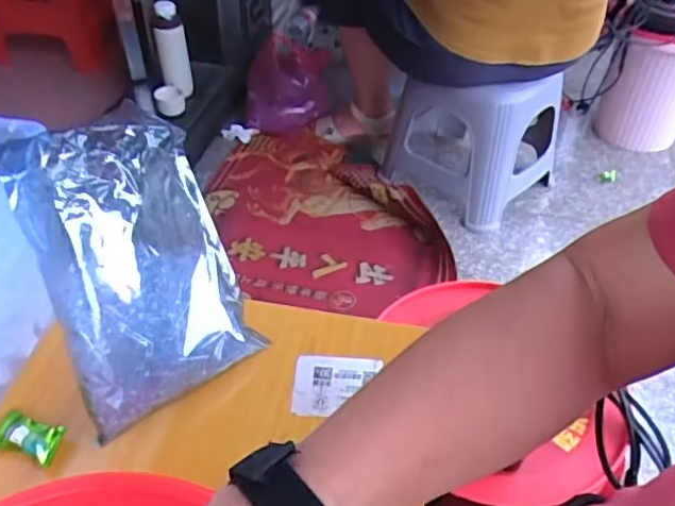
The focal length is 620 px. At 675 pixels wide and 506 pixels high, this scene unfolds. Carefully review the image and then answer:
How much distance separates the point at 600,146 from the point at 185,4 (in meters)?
1.067

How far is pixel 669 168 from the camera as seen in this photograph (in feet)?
4.855

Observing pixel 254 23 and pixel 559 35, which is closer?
pixel 559 35

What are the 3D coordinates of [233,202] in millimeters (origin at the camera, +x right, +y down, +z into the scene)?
(-230, -111, 1359)

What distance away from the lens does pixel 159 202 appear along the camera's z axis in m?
0.398

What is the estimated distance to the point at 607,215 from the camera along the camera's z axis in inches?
55.83

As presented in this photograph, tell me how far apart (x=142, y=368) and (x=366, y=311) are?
80.7 centimetres

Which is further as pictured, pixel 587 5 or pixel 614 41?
pixel 614 41

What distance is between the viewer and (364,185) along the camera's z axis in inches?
55.55

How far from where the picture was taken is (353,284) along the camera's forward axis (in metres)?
1.195

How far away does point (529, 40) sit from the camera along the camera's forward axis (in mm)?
1056

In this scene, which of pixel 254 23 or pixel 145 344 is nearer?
pixel 145 344

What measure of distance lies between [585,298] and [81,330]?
278mm

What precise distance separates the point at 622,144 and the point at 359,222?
0.736m

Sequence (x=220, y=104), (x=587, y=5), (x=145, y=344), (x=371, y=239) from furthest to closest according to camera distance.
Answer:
(x=220, y=104), (x=371, y=239), (x=587, y=5), (x=145, y=344)

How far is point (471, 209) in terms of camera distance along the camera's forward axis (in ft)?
4.438

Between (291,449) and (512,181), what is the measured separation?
1169 millimetres

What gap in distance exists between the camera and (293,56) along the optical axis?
1.408 m

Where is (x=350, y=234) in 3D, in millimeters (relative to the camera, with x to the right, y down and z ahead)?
(27, -39, 1305)

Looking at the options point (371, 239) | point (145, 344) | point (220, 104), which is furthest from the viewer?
point (220, 104)

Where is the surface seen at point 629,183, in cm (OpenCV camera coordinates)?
(69.0, -16.4, 145.8)

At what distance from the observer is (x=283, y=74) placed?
4.717 ft

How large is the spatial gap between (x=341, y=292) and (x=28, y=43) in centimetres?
128.9
